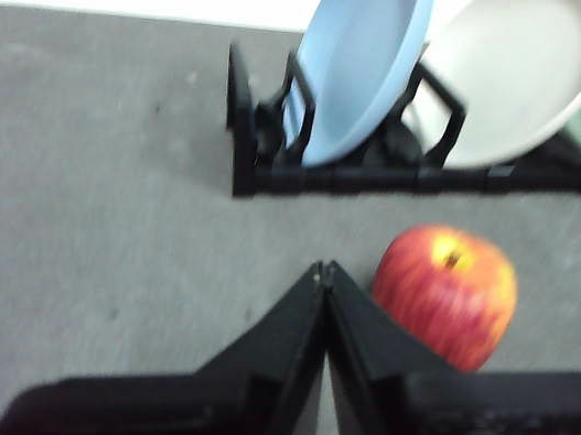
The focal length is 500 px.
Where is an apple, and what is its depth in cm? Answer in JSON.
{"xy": [447, 291], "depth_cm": 24.1}
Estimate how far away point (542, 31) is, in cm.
44.2
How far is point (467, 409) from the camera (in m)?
0.052
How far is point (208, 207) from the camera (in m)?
0.368
